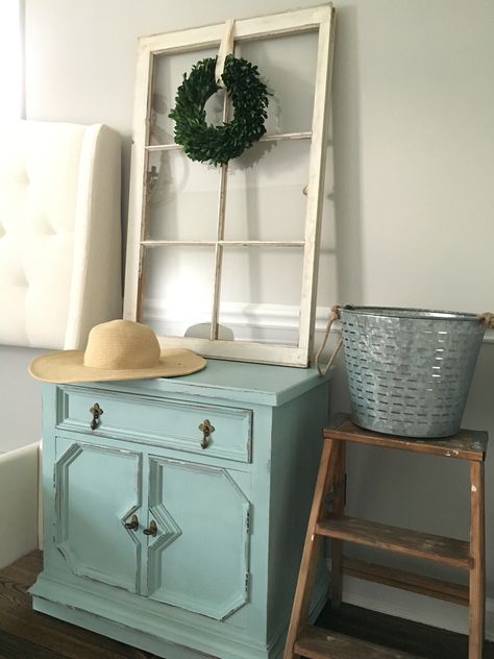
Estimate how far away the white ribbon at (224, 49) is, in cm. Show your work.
Edges: (233, 20), (217, 85)
Real span ≈ 21.9 cm
Apparent span = √((233 − 217)² + (85 − 20)²) = 67 px
Focal length ≈ 590 px
Depth = focal length × real span / apparent span = 590 × 21.9 / 67 = 192.9 cm
